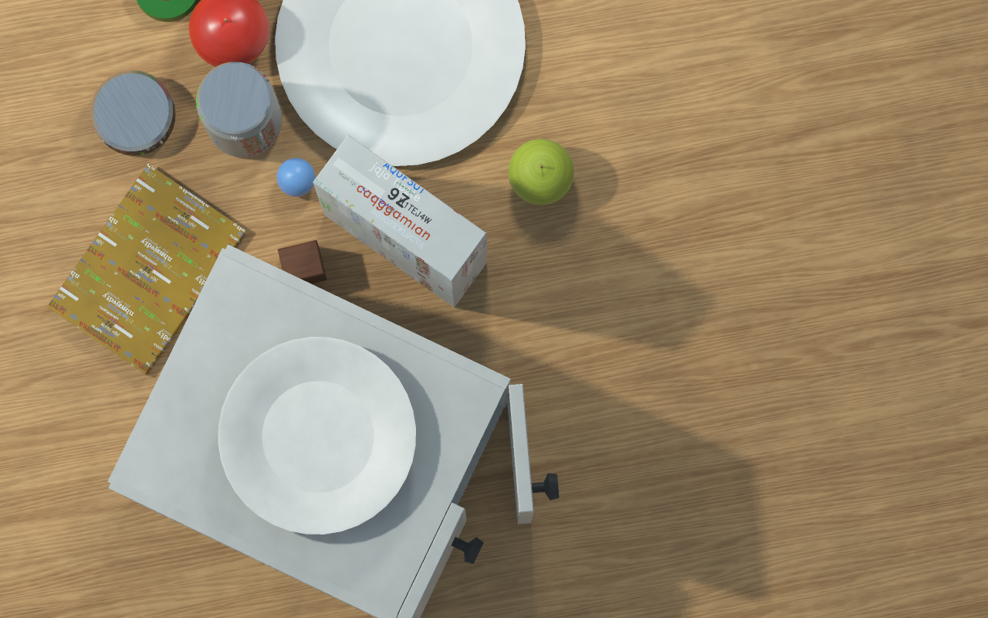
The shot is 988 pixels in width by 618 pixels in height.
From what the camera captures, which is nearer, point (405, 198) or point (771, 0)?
point (405, 198)

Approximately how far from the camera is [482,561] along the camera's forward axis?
3306mm

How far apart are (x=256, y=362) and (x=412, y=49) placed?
44.6 cm

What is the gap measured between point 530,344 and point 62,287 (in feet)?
1.594

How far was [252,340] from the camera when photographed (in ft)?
10.219

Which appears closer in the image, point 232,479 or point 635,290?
point 232,479

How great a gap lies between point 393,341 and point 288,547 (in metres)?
0.222

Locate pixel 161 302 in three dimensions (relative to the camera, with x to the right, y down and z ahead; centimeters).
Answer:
(-34.2, -0.7, 332.3)

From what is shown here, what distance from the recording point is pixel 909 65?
3.367 metres

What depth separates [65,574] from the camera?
3304 mm

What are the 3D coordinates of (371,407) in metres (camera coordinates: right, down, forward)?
(-0.118, 0.095, 3.101)

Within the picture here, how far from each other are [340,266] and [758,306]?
434mm

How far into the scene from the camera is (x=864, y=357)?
10.927ft

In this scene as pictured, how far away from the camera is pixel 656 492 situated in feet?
10.873

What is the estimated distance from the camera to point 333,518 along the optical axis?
3078 millimetres

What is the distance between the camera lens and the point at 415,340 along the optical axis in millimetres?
3114
